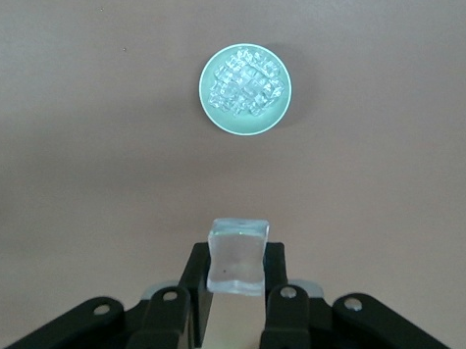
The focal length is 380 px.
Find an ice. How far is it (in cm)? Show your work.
Position in the image: (237, 240)
Edges: (235, 293), (239, 219)
Size in the image = sqrt((239 - 235)**2 + (293 - 219)**2) = 74 px
Real size ~ 3.0 cm
Depth = focal length * real size / size in the image = 380 * 3.0 / 74 = 15.4 cm
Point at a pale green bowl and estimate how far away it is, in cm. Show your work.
Position in the image: (244, 124)
Edges: (199, 89), (290, 89)
Size in the image = 290 - 199 = 91 px
Real size ~ 13.4 cm
Depth = focal length * real size / size in the image = 380 * 13.4 / 91 = 56.0 cm
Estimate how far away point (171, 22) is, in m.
0.58
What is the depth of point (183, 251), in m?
0.67
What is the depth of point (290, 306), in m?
0.11
